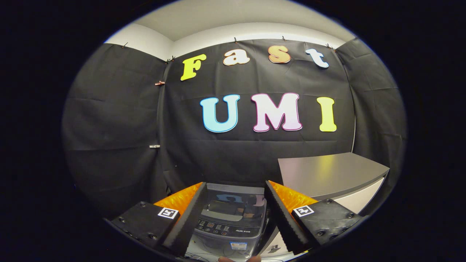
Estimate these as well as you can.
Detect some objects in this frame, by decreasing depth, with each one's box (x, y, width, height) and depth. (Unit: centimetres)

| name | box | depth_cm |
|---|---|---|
| black curtain | [158, 39, 196, 152] | 92.9 |
| yellow letter F | [181, 54, 25, 27] | 91.4 |
| blue letter U | [200, 94, 40, 38] | 88.3 |
| pink letter M | [251, 93, 51, 39] | 77.1 |
| yellow letter I | [317, 97, 20, 35] | 69.7 |

